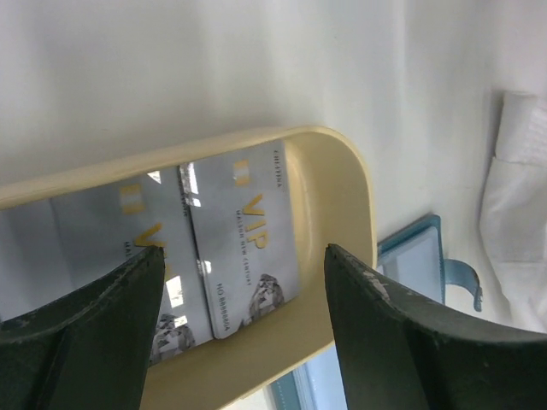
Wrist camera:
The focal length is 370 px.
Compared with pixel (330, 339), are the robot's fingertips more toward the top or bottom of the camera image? Top
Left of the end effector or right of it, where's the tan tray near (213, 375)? Left
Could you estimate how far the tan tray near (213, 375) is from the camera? 158 mm
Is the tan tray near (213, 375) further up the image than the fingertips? No
